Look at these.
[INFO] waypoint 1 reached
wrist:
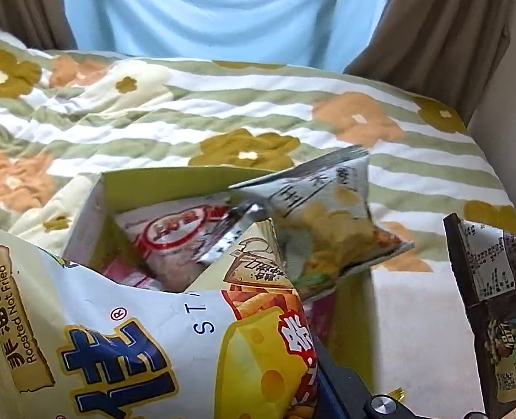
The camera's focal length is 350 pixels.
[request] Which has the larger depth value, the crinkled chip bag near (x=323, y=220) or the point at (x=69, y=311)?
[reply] crinkled chip bag near (x=323, y=220)
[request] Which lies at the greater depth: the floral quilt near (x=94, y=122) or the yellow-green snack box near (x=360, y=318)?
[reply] floral quilt
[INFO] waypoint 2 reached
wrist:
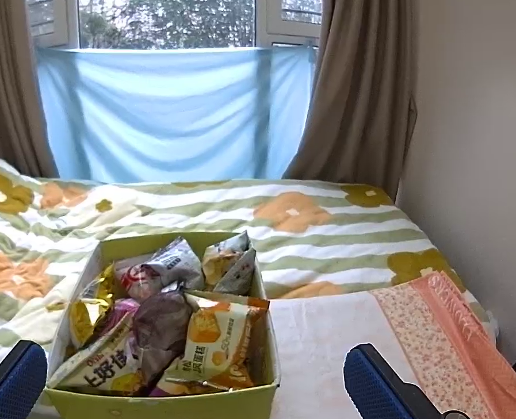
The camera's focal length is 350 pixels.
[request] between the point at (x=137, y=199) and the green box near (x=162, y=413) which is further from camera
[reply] point at (x=137, y=199)
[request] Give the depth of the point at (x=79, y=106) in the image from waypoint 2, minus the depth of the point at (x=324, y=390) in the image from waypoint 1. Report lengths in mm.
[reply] 1435
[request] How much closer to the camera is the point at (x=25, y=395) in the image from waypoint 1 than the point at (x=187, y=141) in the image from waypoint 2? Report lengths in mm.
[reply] 1651
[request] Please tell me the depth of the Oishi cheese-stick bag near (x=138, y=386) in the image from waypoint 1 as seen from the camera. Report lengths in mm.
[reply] 52
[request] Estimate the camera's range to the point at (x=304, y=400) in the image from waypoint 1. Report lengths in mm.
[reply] 76
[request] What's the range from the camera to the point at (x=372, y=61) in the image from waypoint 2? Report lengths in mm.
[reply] 1455
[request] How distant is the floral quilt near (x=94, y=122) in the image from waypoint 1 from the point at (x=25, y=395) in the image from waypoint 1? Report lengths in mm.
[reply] 970
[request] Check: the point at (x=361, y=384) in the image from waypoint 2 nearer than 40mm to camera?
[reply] No
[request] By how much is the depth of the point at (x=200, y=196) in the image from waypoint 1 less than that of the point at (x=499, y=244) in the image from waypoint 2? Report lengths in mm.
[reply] 642
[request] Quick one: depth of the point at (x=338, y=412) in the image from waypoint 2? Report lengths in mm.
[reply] 415
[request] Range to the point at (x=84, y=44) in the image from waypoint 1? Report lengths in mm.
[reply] 1291
